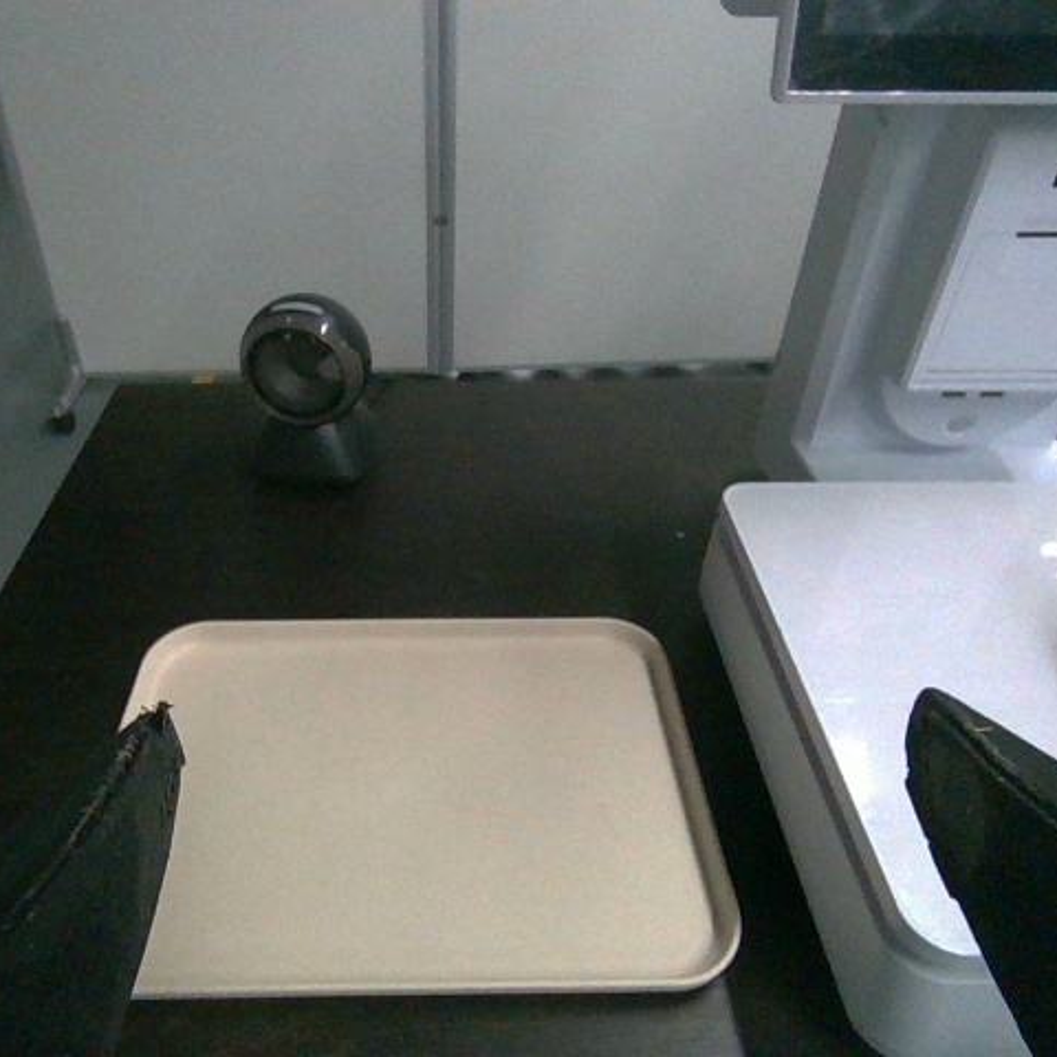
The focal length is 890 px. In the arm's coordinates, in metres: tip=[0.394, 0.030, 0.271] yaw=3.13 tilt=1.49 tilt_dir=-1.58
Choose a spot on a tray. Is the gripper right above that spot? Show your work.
Tray: at (430, 804)
Going straight down, the gripper lands: below the image
Error right in the image ≈ -0.019 m
Error up in the image ≈ 0.221 m
Image right, in the arm's axes = (cos(yaw), sin(yaw)) = (cos(3.13), sin(3.13)) = (-1.000, 0.012)
Image up, in the arm's axes = (-sin(yaw), cos(yaw)) = (-0.012, -1.000)
Move = error right × image right + error up × image up = -0.019 × (-1.000, 0.012) + 0.221 × (-0.012, -1.000) = (0.016, -0.221) m
New position = tip + move = (0.394, 0.030) + (0.016, -0.221) = (0.410, -0.191) m
Distance to move = √(0.016² + (-0.221)²) = 0.222 m
Lined up (within 0.02 m)? 0.222 ≥ 0.02, so no
